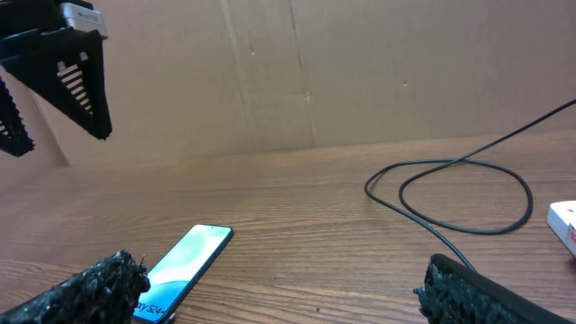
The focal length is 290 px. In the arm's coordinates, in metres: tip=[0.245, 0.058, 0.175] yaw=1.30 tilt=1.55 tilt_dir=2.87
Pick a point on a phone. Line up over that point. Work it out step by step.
Phone: at (184, 265)
Going straight down, the gripper lands: below the picture
Gap right in the picture ≈ -0.170 m
Gap up in the picture ≈ 0.209 m
Picture right, in the arm's axes = (cos(yaw), sin(yaw)) = (cos(1.30), sin(1.30)) = (0.267, 0.964)
Picture up, in the arm's axes = (-sin(yaw), cos(yaw)) = (-0.964, 0.267)
Move = gap right × picture right + gap up × picture up = -0.170 × (0.267, 0.964) + 0.209 × (-0.964, 0.267) = (-0.247, -0.108) m
New position = tip + move = (0.245, 0.058) + (-0.247, -0.108) = (-0.002, -0.050) m
Distance to move = √((-0.247)² + (-0.108)²) = 0.270 m
Lined up before the move (within 0.02 m)? 0.270 ≥ 0.02, so no
